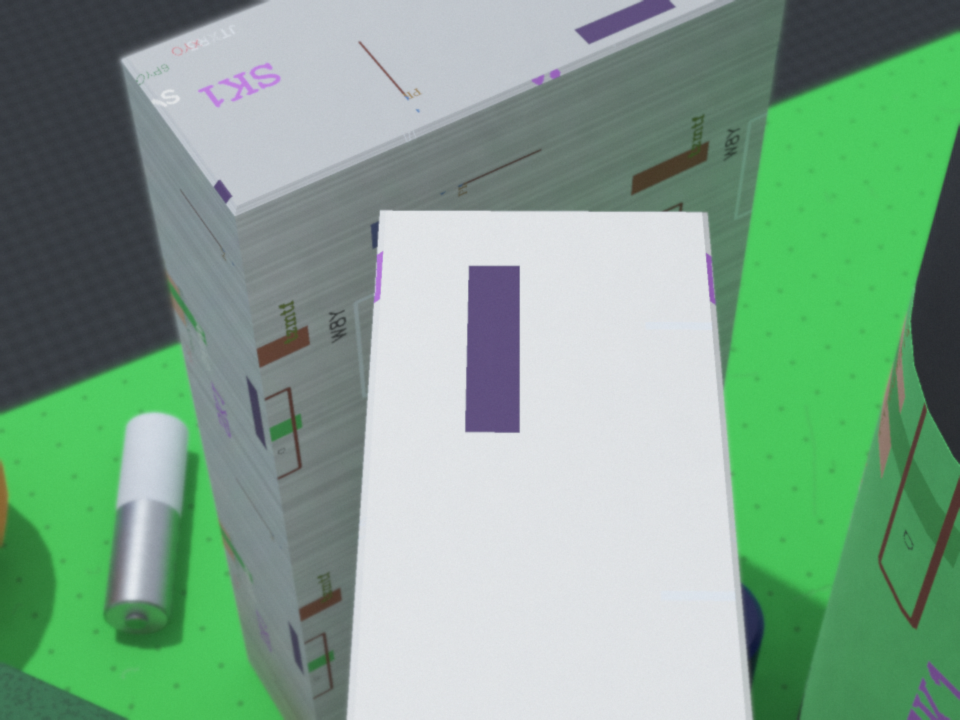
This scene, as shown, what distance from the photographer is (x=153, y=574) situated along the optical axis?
0.391 meters

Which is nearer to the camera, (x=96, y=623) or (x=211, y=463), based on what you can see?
(x=211, y=463)

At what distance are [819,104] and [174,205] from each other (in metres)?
0.273

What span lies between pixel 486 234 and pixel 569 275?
0.012 m

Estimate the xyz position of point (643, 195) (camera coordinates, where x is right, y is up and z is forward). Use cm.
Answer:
(2.6, 2.6, 28.7)

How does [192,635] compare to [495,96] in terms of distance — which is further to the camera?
[192,635]

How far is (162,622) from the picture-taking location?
1.287ft

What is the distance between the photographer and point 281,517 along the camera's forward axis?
29.6 cm

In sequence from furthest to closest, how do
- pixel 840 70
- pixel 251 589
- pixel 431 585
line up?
1. pixel 840 70
2. pixel 251 589
3. pixel 431 585

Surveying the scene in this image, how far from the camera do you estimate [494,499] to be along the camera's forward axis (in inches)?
7.82

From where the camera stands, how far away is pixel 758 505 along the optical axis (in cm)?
41.7

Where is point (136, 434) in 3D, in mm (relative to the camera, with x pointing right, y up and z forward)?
(-78, -17, 414)

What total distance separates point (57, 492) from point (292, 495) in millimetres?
145

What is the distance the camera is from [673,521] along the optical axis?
0.645 feet

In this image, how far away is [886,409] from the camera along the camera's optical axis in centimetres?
26.3

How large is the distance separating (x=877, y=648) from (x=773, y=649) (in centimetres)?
11.8

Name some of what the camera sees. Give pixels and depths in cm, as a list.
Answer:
- battery [146, 525]: 39.7 cm

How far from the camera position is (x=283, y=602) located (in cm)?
32.6
